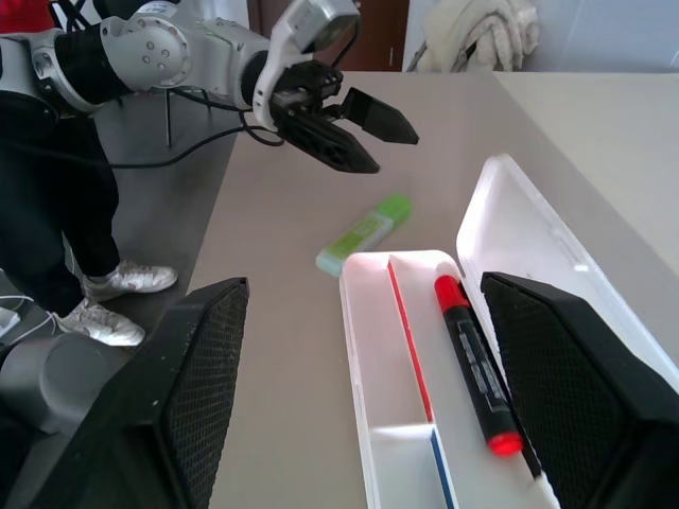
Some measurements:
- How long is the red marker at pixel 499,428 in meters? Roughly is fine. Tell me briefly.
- 0.12 metres, roughly.
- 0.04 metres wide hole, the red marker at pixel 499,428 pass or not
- yes
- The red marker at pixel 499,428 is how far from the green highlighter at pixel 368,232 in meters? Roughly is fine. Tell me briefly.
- About 0.18 metres apart.
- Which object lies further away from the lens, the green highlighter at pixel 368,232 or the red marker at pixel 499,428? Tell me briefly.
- That's the green highlighter.
